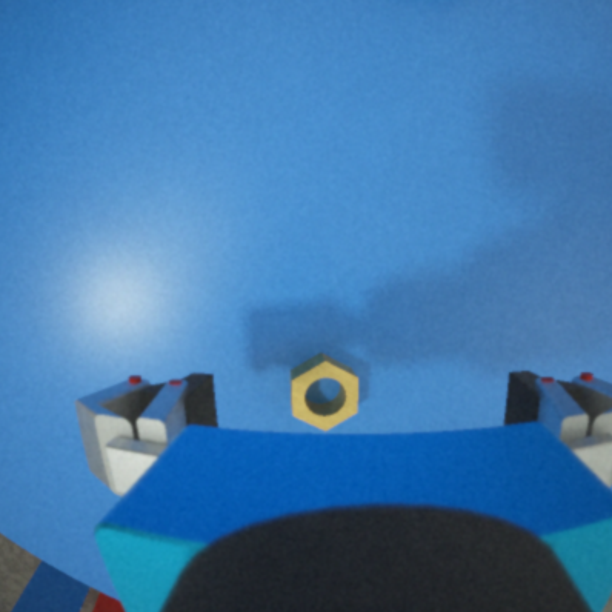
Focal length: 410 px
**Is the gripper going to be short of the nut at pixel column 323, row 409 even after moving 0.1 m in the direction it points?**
no

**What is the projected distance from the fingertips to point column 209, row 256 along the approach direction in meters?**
0.059 m

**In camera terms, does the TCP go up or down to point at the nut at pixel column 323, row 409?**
down

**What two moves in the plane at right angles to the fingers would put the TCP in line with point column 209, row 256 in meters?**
left 0.074 m, up 0.050 m

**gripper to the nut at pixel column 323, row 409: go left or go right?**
left

